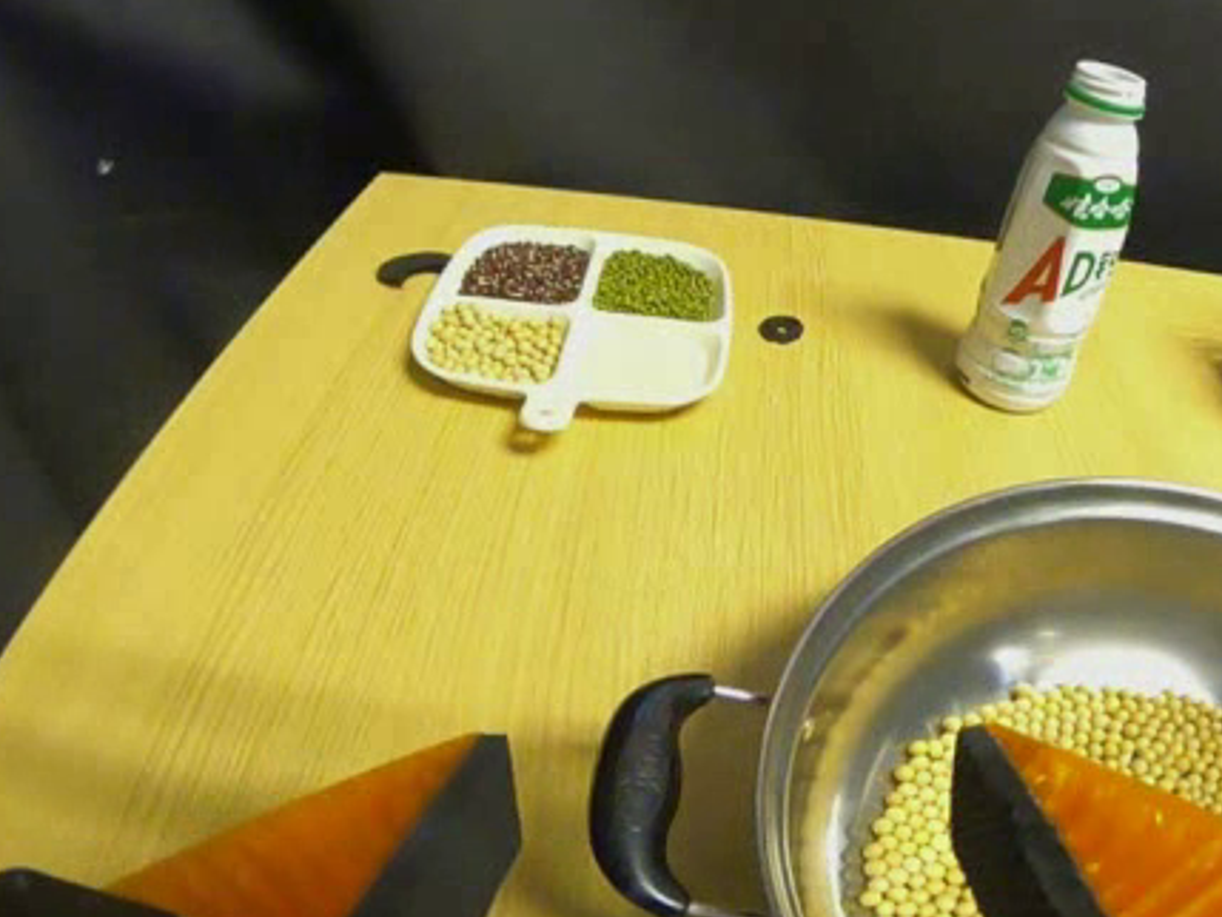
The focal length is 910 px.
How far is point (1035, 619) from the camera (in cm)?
30.6
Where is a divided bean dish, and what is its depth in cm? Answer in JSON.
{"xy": [576, 320], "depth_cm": 46.3}
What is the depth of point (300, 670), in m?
0.27
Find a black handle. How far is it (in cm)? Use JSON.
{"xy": [639, 761], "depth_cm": 19.7}
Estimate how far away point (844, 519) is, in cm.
39.0
